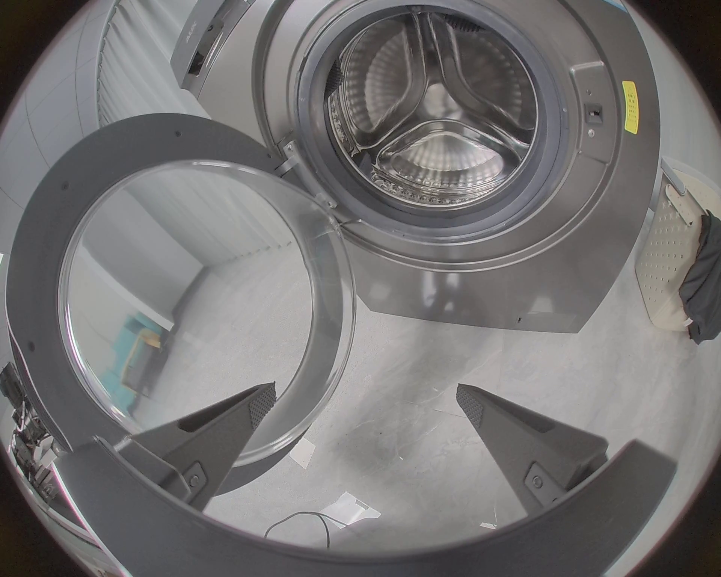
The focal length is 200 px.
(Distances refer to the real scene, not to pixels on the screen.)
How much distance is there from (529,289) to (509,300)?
0.053m

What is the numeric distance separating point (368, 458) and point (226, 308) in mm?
1501

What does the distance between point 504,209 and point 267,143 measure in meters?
0.365

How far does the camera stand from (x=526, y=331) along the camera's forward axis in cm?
39.3

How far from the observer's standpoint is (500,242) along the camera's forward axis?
24.3cm

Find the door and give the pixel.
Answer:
(44, 248)

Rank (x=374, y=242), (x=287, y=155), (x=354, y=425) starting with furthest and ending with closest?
(x=354, y=425)
(x=374, y=242)
(x=287, y=155)

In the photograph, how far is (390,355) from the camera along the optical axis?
547 millimetres

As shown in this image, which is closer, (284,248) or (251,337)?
(251,337)

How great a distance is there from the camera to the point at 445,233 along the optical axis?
27.9cm

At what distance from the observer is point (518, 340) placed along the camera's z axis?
39.2 cm

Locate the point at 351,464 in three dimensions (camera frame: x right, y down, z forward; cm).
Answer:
(-2.4, 45.2, 39.6)

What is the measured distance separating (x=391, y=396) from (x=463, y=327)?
0.267 metres

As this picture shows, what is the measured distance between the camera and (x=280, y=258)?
141.0 centimetres

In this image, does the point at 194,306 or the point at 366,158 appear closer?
the point at 366,158

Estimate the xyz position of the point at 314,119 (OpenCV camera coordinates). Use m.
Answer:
(-0.064, -0.232, 0.213)

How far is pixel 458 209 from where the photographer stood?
0.292 m

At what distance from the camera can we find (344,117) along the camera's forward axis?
421 millimetres
